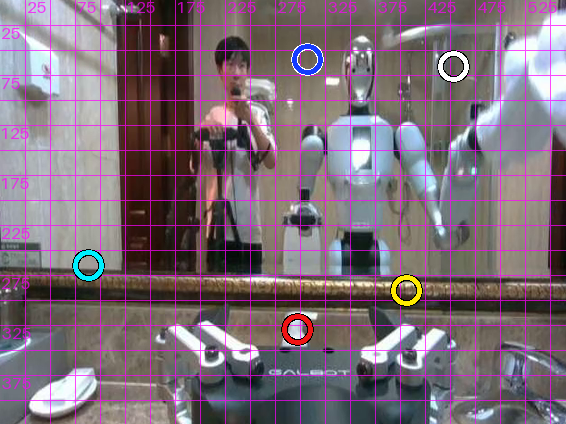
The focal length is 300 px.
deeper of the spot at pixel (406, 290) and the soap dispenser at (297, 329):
the spot at pixel (406, 290)
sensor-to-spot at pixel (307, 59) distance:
2.42 metres
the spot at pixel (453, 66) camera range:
2.17 metres
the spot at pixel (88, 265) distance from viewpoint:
1.03 metres
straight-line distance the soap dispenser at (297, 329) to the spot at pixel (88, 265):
0.91 metres
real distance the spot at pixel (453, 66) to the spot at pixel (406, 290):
2.12 metres
